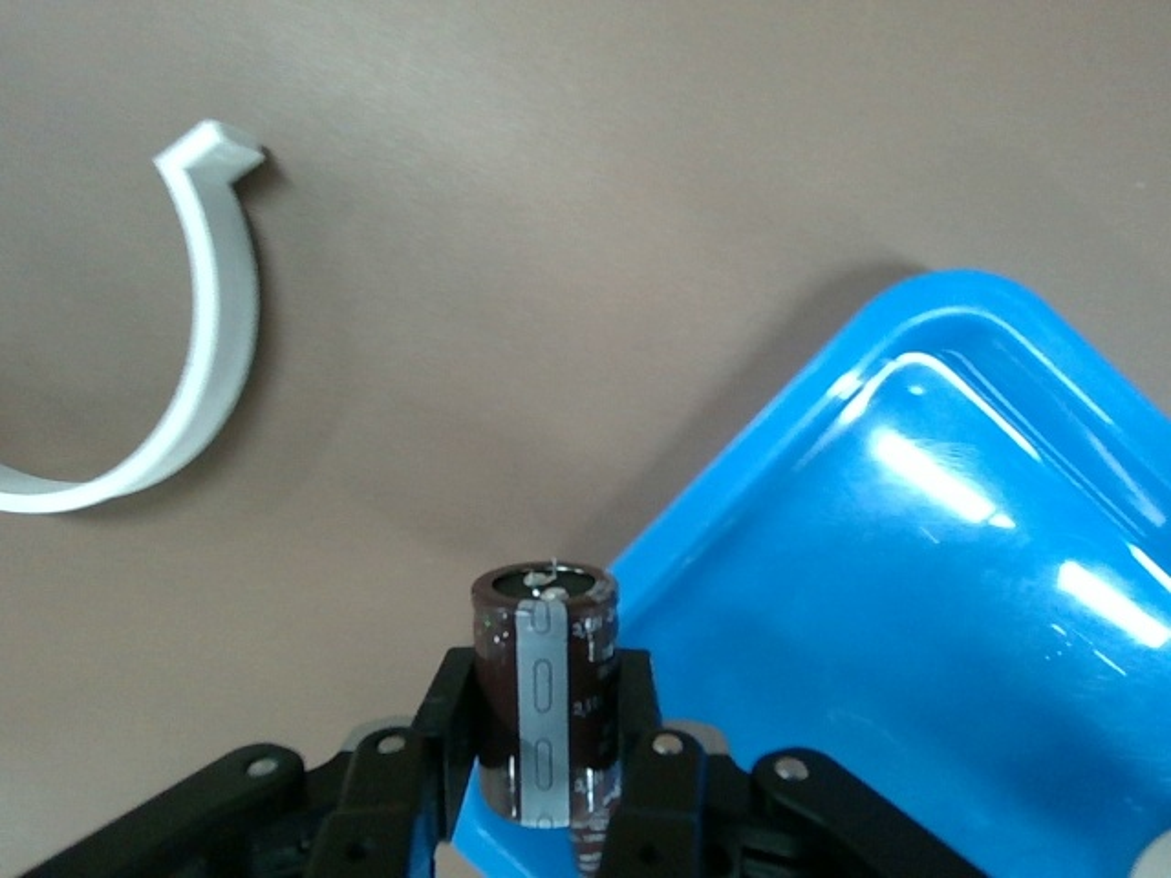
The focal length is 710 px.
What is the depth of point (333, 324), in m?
0.260
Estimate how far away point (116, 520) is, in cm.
28.0
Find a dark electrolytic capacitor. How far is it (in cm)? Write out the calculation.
Pixel: (546, 613)
Edge pixels: (543, 562), (553, 825)
Size in the image = √((553 − 543)² + (825 − 562)²) = 263 px
Actual size ≈ 5.2 cm
Distance = focal length × actual size / size in the image = 710 × 5.2 / 263 = 14.0 cm
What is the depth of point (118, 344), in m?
0.270
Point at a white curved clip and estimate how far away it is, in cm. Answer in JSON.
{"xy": [202, 165], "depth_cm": 23.6}
